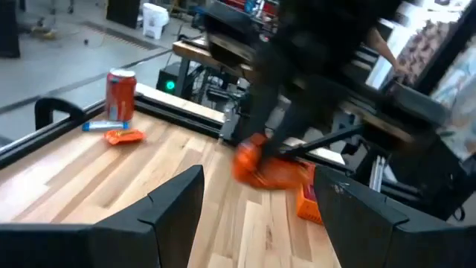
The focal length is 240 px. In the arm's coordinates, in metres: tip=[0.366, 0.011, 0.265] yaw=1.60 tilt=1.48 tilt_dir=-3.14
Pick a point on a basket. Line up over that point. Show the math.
Basket: pixel (306, 203)
Spot straight below the gripper: below the image
Error right in the image ≈ 0.200 m
Error up in the image ≈ 0.295 m
Image right, in the arm's axes = (cos(yaw), sin(yaw)) = (cos(1.60), sin(1.60)) = (-0.029, 1.000)
Image up, in the arm's axes = (-sin(yaw), cos(yaw)) = (-1.000, -0.029)
Move = error right · image right + error up · image up = 0.200 · (-0.029, 1.000) + 0.295 · (-1.000, -0.029) = (-0.301, 0.191) m
Goal = tip + move = (0.366, 0.011) + (-0.301, 0.191) = (0.065, 0.202) m
Distance to move = √((-0.301)² + 0.191²) = 0.356 m
Lined up before moving (within 0.02 m)? 0.356 ≥ 0.02, so no
